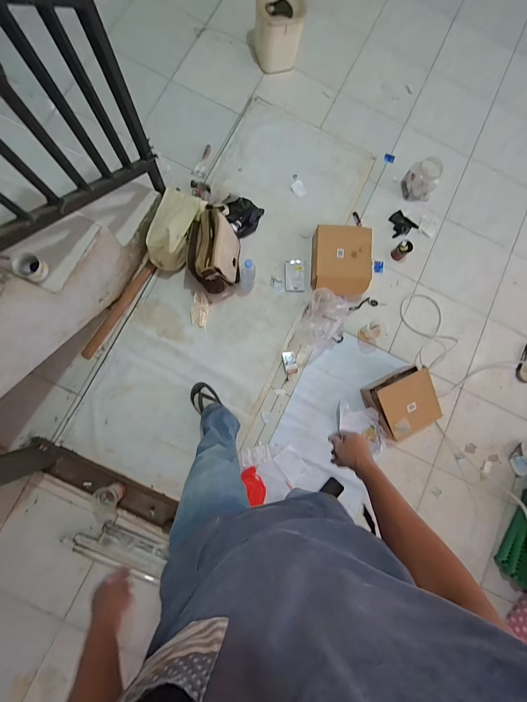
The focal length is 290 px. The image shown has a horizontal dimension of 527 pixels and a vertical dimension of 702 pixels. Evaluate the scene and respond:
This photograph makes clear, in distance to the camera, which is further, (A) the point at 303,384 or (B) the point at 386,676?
(A) the point at 303,384

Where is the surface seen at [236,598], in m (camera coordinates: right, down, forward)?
(-0.027, 0.247, 0.290)

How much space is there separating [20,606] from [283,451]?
1.223m

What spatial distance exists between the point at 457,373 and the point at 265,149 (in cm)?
148.4

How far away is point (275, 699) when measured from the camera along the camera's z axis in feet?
0.595

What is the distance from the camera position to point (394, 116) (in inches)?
61.90

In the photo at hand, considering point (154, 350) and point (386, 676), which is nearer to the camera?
point (386, 676)

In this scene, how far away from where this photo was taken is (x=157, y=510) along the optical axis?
3.986 feet

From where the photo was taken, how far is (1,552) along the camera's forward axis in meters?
1.162

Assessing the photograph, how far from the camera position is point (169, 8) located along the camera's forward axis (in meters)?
1.478

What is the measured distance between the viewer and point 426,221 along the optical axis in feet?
4.900

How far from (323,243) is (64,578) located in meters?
1.799

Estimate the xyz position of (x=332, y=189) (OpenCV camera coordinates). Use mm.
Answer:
(360, -838, 1511)

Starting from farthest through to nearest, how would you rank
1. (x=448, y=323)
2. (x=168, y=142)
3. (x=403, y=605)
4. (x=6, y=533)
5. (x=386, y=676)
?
(x=448, y=323) > (x=168, y=142) > (x=6, y=533) > (x=403, y=605) > (x=386, y=676)

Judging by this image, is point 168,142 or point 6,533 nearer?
point 6,533

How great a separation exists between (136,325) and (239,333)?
18.60 inches

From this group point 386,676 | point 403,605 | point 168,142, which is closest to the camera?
point 386,676

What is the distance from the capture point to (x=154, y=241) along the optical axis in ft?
3.956

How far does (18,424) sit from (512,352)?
230.2 cm

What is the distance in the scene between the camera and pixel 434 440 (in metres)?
1.382

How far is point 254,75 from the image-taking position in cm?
151.8

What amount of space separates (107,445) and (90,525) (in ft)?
1.065

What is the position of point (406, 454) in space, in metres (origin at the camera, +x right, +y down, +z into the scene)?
(0.676, 0.488, 1.374)
